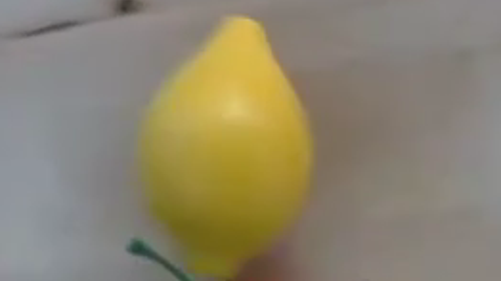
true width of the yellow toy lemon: 42 millimeters
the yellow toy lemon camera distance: 139 millimeters
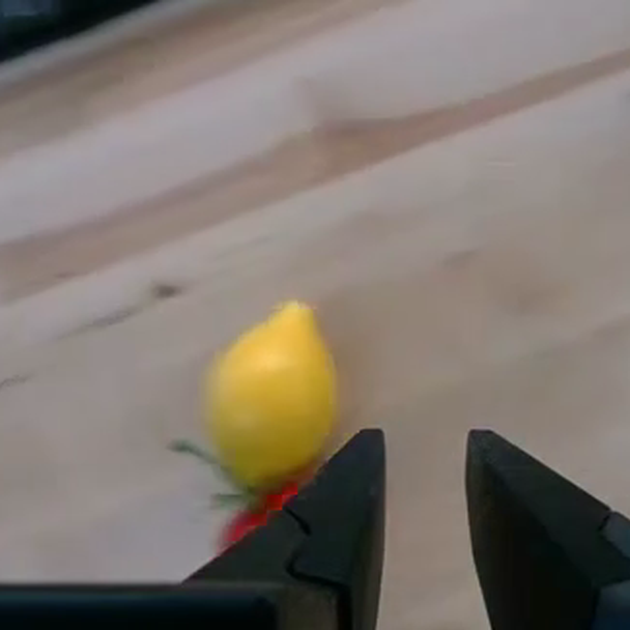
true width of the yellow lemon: 44 millimeters
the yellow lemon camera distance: 201 millimeters
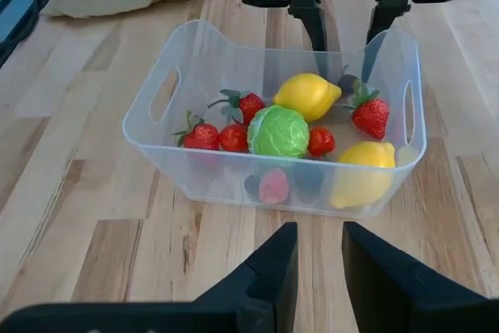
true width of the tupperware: 200 millimeters
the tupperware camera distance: 323 millimeters
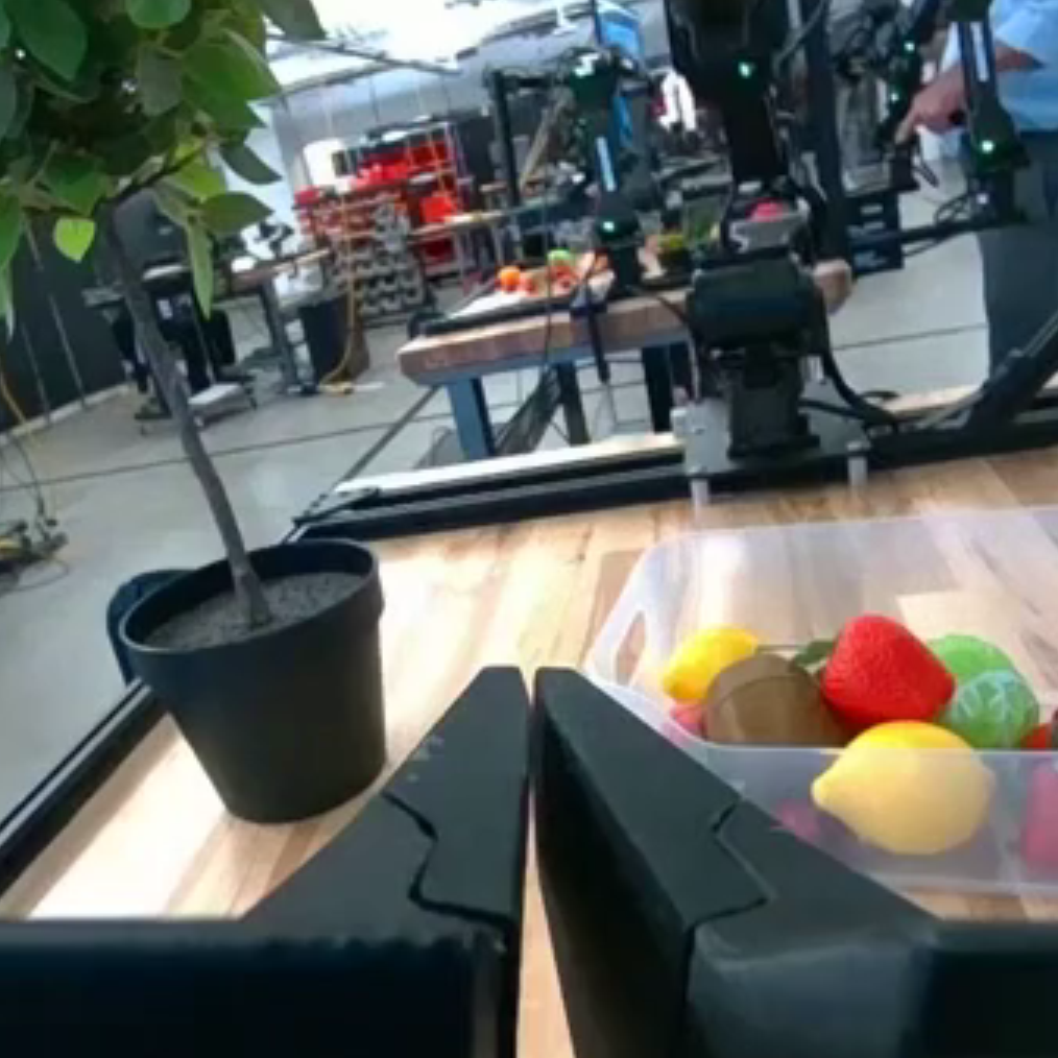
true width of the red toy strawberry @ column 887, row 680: 39 millimeters
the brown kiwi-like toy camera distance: 362 millimeters
